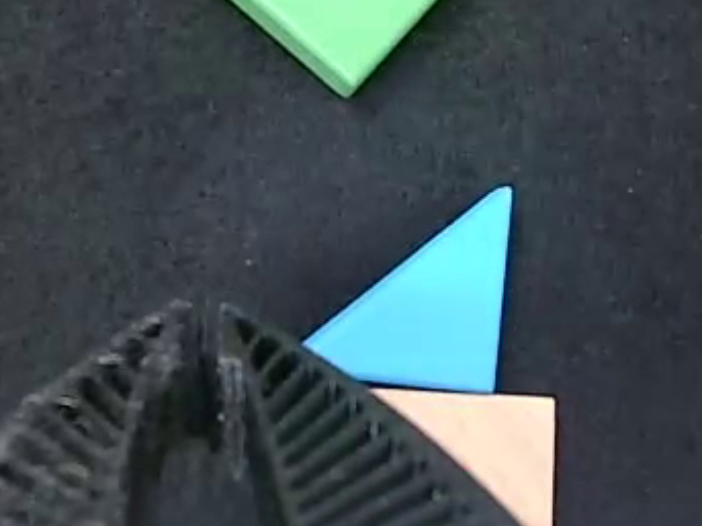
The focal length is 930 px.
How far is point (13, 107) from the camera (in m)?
0.155
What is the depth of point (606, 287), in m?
0.161
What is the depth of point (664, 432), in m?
0.158
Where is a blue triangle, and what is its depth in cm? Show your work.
Position in the image: (424, 328)
Opposite edges: (405, 262), (495, 374)
Size in pixels = √((495 - 405)² + (374 - 262)²) = 144 px
Physical size ≈ 2.3 cm
Distance from the camera = focal length · physical size / size in pixels = 930 · 2.3 / 144 = 14.9 cm
